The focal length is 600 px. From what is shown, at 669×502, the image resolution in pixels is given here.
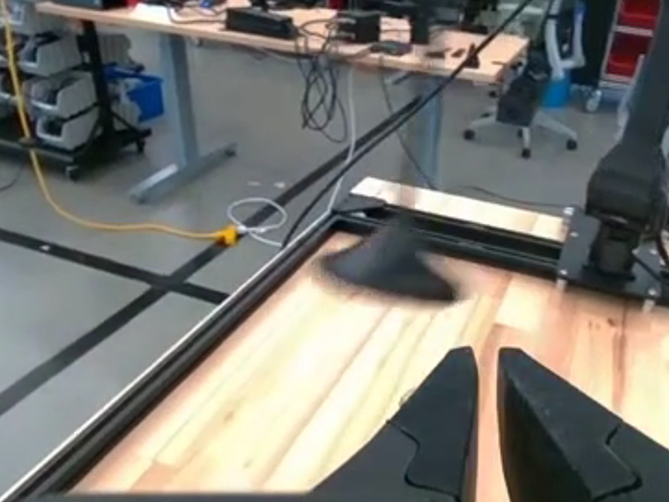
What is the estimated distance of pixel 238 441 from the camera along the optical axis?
0.519 meters

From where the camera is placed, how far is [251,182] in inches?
124.00

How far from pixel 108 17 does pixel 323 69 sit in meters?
0.836

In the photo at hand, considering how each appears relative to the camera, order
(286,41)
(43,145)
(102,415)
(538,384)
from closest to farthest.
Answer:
1. (538,384)
2. (102,415)
3. (286,41)
4. (43,145)

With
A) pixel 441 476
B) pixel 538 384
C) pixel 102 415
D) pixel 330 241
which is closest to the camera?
pixel 441 476

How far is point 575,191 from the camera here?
310.9 cm

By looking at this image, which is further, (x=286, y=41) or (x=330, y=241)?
(x=286, y=41)

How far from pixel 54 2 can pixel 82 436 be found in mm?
2581

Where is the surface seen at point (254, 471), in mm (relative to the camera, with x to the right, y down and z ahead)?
(-62, 178, 491)

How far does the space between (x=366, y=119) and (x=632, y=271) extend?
3.090 metres

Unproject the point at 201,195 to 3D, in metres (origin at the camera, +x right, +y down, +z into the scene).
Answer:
(-0.615, -0.259, 3.010)

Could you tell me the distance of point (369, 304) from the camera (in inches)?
27.17

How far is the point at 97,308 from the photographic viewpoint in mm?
2210

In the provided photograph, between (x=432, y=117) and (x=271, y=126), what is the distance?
1507mm

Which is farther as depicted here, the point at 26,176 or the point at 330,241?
the point at 26,176

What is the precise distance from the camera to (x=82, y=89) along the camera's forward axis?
10.141 ft

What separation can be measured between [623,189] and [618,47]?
3.982 metres

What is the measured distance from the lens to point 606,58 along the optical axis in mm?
4001

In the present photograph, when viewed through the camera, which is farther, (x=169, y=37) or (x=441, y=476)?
(x=169, y=37)

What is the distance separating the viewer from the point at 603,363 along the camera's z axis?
0.587 meters

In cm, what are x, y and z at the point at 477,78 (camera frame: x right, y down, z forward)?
(47.1, -56.5, 194.4)

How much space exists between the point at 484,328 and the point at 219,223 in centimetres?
222.8

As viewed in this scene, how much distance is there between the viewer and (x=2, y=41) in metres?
2.962
